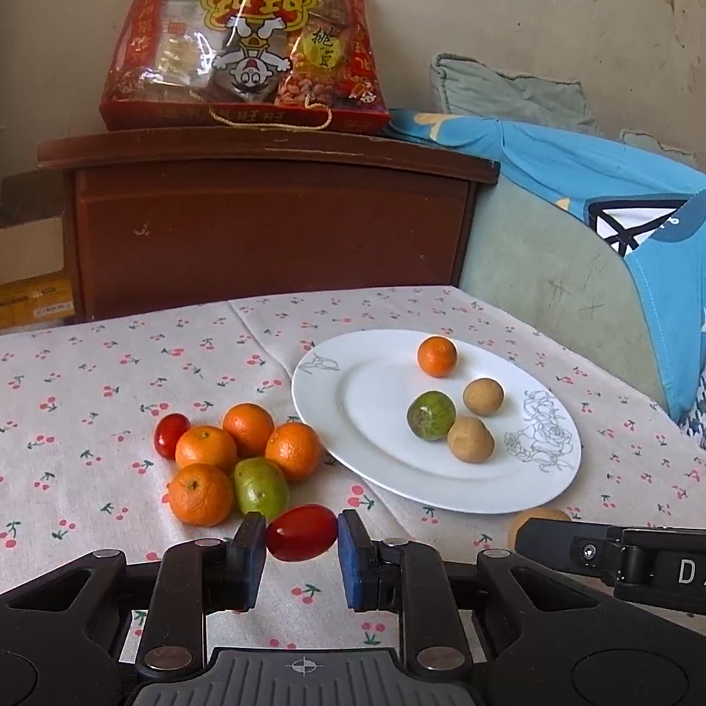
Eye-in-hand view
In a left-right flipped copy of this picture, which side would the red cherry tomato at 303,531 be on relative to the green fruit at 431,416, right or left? right
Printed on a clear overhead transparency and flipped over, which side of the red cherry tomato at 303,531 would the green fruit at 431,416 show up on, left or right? left
